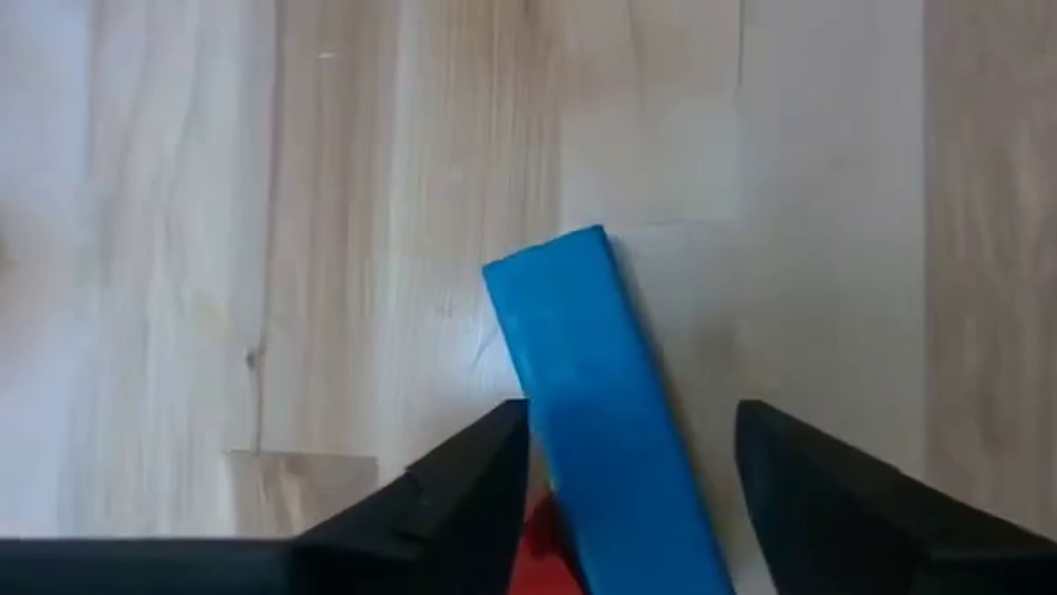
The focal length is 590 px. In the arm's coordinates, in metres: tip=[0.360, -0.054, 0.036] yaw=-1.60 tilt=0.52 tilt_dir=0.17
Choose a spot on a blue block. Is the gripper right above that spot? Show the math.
Blue block: pixel (605, 469)
Where the gripper would land: (637, 431)
Offset right in the image ≈ -0.007 m
Offset up in the image ≈ -0.008 m
Image right, in the arm's axes = (cos(yaw), sin(yaw)) = (cos(-1.60), sin(-1.60)) = (-0.029, -1.000)
Image up, in the arm's axes = (-sin(yaw), cos(yaw)) = (1.000, -0.029)
Move = offset right × image right + offset up × image up = -0.007 × (-0.029, -1.000) + (-0.008) × (1.000, -0.029) = (-0.008, 0.007) m
New position = tip + move = (0.360, -0.054) + (-0.008, 0.007) = (0.352, -0.047) m
Length of the move = √((-0.008)² + 0.007²) = 0.011 m
Lined up (within 0.02 m)? 0.011 < 0.02, so yes
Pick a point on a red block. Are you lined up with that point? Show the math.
Red block: pixel (538, 574)
Where the gripper would land: (637, 431)
Offset right in the image ≈ -0.022 m
Offset up in the image ≈ -0.032 m
Image right, in the arm's axes = (cos(yaw), sin(yaw)) = (cos(-1.60), sin(-1.60)) = (-0.029, -1.000)
Image up, in the arm's axes = (-sin(yaw), cos(yaw)) = (1.000, -0.029)
Move = offset right × image right + offset up × image up = -0.022 × (-0.029, -1.000) + (-0.032) × (1.000, -0.029) = (-0.031, 0.023) m
New position = tip + move = (0.360, -0.054) + (-0.031, 0.023) = (0.329, -0.031) m
Length of the move = √((-0.031)² + 0.023²) = 0.039 m
Lined up (within 0.02 m)? 0.039 ≥ 0.02, so no
